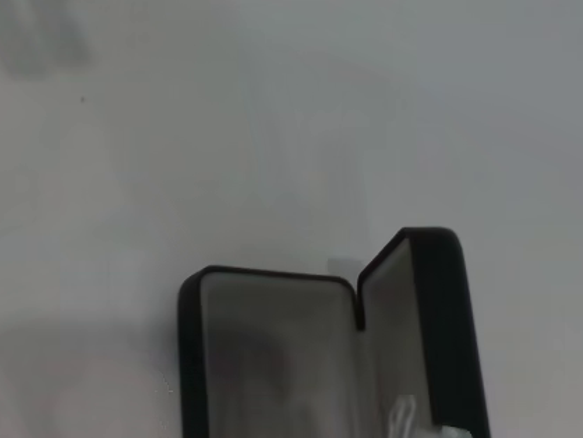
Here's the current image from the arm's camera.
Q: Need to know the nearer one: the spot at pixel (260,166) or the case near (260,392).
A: case near (260,392)
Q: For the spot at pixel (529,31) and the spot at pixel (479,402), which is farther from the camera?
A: spot at pixel (529,31)
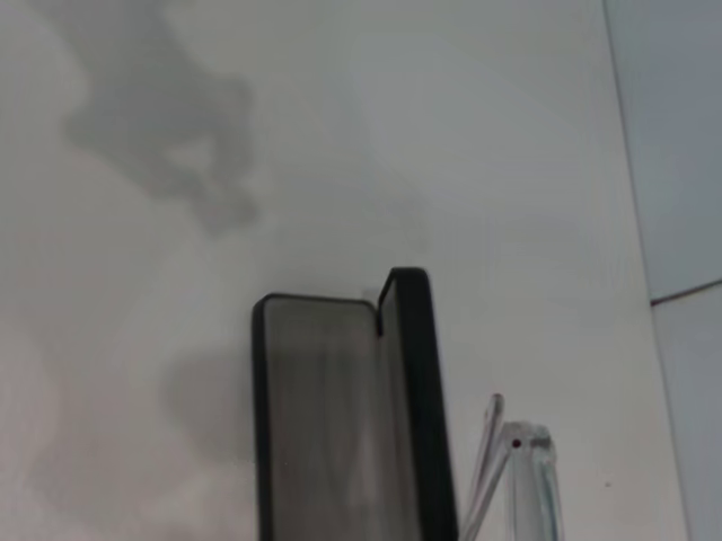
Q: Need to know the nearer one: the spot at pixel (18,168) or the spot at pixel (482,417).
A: spot at pixel (18,168)
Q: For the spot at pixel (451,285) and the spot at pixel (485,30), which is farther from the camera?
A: spot at pixel (485,30)
